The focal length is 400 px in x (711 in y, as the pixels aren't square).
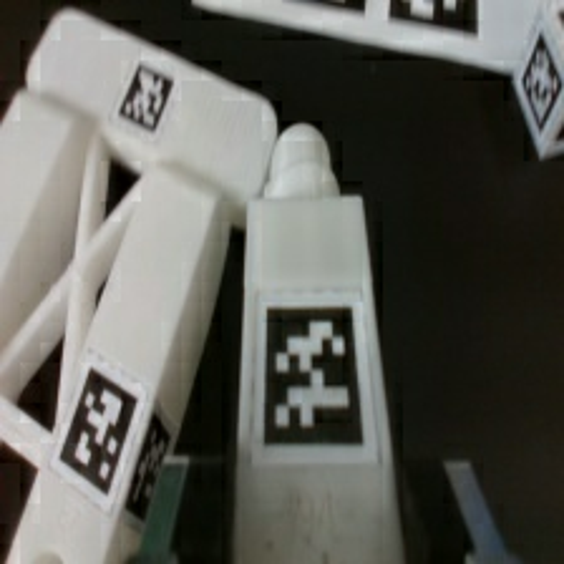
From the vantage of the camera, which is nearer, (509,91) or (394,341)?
(394,341)

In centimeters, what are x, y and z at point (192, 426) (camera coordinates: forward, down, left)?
(16.6, 3.5, 3.9)

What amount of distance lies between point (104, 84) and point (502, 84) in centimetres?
19.9

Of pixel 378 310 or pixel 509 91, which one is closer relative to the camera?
pixel 378 310

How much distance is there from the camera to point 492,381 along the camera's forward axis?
166mm

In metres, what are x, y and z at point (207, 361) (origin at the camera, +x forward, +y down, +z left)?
(0.173, 0.021, 0.034)

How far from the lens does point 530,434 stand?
159mm

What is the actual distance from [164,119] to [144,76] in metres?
0.019

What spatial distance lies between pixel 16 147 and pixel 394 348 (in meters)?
0.169

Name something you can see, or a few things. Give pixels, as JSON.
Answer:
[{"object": "small rounded peg", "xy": [303, 164]}]

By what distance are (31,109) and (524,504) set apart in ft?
0.733

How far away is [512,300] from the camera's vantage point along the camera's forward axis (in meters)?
0.175

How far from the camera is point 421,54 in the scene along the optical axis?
21.6cm

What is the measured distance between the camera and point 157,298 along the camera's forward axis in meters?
0.148

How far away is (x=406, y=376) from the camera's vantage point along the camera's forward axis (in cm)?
16.8

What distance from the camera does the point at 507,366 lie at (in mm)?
167

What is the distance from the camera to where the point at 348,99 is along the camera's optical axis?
20.9 cm

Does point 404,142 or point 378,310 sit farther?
point 404,142
